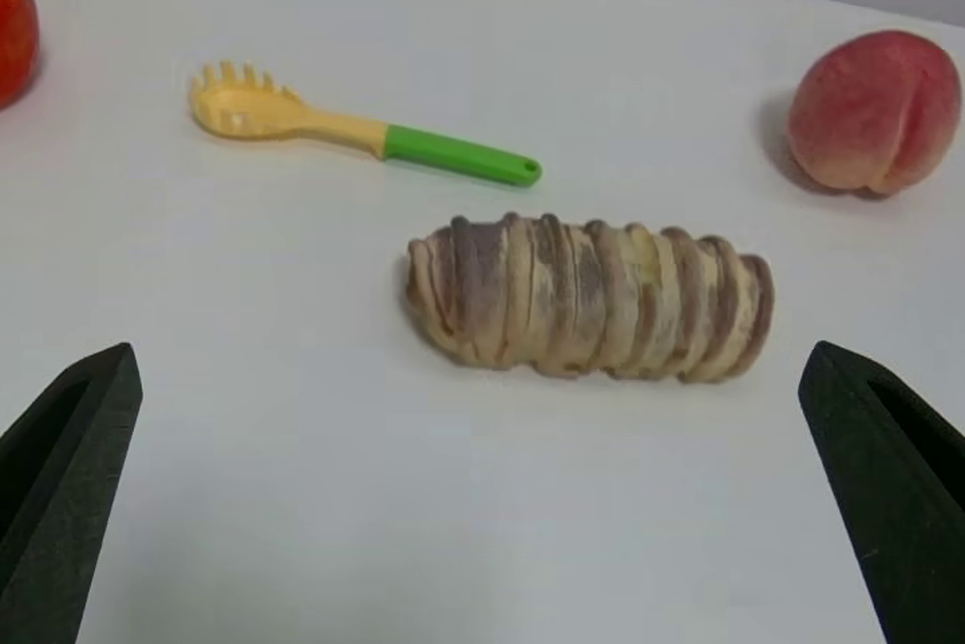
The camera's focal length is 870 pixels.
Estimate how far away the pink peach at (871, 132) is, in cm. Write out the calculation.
Real size: about 7.3 cm
Opposite edges: (864, 194), (884, 31)
Size in the image = sqrt((884 - 864)^2 + (194 - 31)^2) = 164 px
Distance = focal length * real size / size in the image = 870 * 7.3 / 164 = 38.7 cm
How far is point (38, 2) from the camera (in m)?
0.47
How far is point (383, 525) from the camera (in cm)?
32.4
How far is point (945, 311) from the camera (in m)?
0.40
